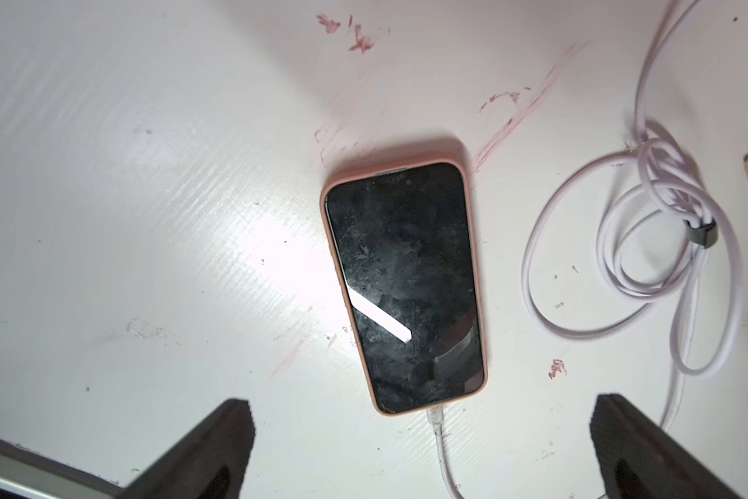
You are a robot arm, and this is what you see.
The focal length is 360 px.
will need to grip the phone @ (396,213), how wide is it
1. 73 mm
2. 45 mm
1
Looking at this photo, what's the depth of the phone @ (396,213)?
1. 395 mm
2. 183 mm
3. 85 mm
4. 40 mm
2
